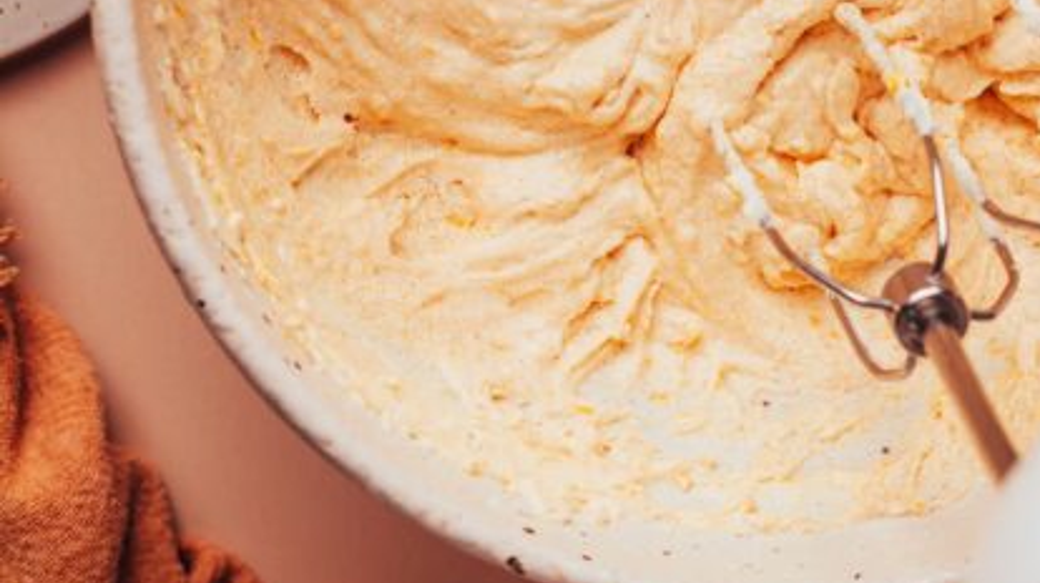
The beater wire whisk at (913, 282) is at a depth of 64.0 cm.
